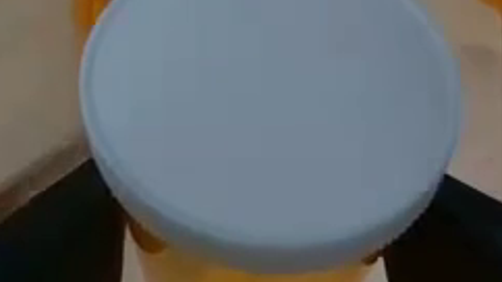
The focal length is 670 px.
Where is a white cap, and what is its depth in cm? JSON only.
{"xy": [270, 96], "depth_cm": 7.9}
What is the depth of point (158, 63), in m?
0.081
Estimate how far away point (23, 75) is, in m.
0.288
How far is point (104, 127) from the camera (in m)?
0.077
